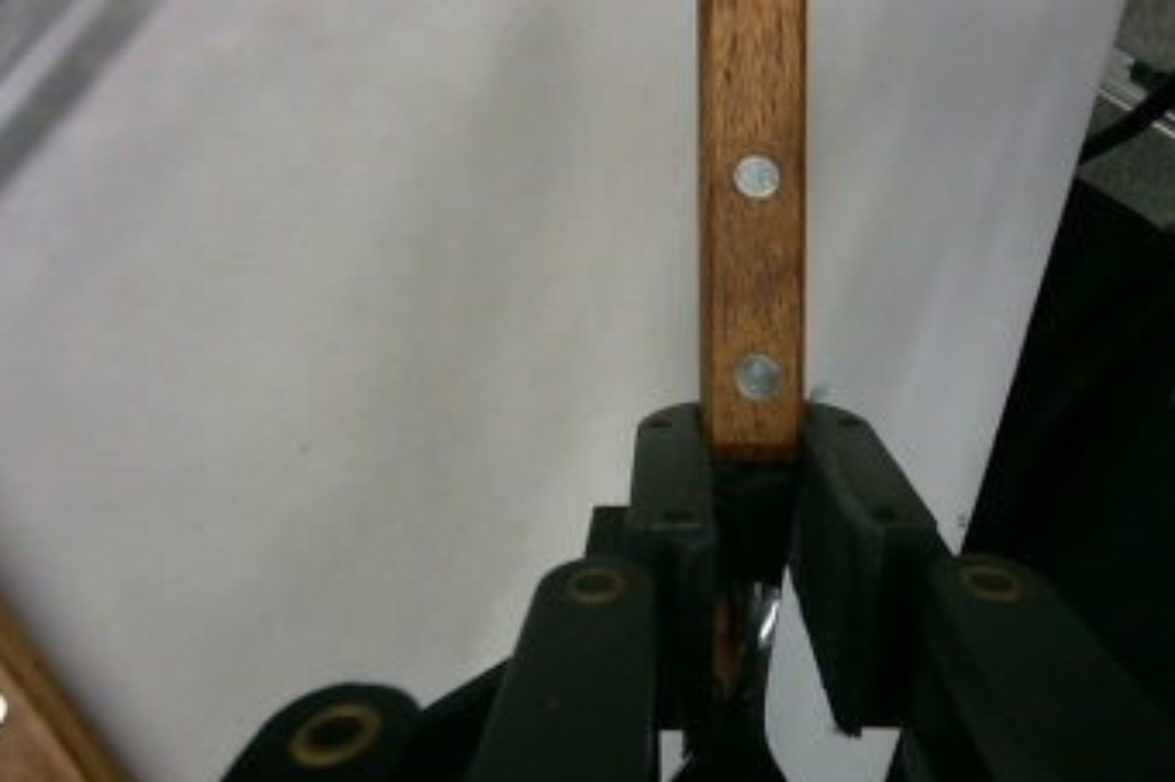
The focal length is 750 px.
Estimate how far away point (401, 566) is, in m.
0.150
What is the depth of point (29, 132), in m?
0.150
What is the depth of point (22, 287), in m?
0.144
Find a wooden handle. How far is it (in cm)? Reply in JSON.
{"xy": [773, 46], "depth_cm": 8.8}
